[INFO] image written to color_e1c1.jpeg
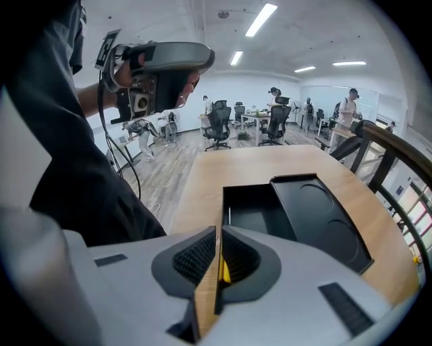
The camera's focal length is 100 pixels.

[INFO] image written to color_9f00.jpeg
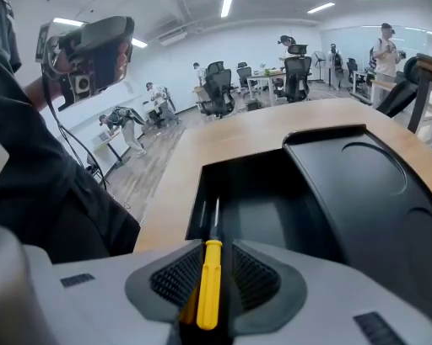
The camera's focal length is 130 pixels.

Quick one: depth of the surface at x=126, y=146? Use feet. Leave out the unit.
11.4
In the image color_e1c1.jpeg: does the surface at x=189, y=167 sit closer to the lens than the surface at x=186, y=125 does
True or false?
True
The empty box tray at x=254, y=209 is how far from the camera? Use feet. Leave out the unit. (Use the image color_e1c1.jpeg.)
0.8
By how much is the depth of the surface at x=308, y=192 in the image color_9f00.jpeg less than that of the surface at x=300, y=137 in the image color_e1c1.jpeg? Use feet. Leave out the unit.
9.3
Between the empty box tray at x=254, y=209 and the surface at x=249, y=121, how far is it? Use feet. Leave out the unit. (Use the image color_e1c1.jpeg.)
17.1
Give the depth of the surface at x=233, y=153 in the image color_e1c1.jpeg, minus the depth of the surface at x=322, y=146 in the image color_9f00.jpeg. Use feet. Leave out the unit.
1.3
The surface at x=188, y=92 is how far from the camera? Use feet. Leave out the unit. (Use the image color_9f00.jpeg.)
14.9
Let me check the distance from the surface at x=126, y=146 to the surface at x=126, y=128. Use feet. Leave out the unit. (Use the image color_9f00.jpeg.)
4.8
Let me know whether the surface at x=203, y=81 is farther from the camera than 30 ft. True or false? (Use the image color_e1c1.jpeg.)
False
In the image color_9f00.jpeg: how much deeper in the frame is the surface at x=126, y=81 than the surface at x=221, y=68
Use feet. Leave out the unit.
6.7
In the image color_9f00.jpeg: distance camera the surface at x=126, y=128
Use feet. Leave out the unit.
7.5
